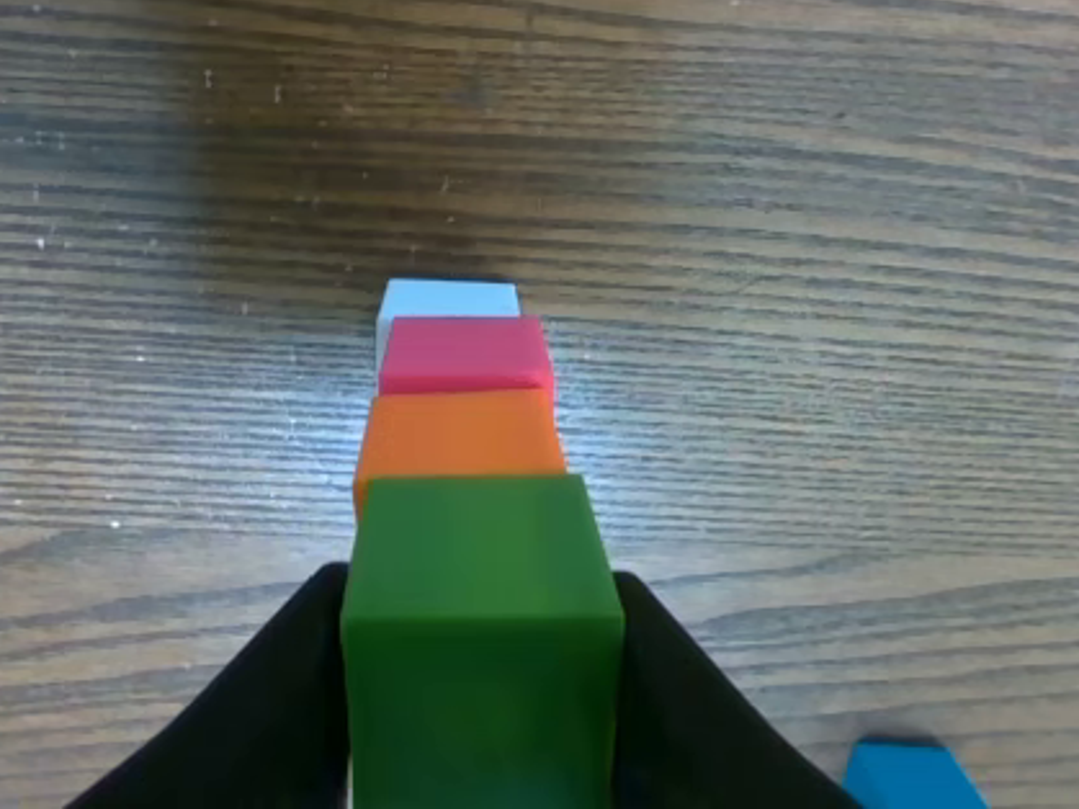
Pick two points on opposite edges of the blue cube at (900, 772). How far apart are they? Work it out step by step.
Actual size ≈ 2.8 cm
Endpoints: (845, 772), (966, 772)
Size in pixels = 966 − 845 = 121 px
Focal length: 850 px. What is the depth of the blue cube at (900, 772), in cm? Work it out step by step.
Depth = focal length × actual size ÷ size in pixels = 850 × 2.8 ÷ 121 = 19.7 cm
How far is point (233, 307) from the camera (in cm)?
17.3
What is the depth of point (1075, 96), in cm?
16.1
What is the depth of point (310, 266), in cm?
17.1
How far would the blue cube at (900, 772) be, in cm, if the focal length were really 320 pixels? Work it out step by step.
Depth = focal length × actual size ÷ size in pixels = 320 × 2.8 ÷ 121 = 7.4 cm
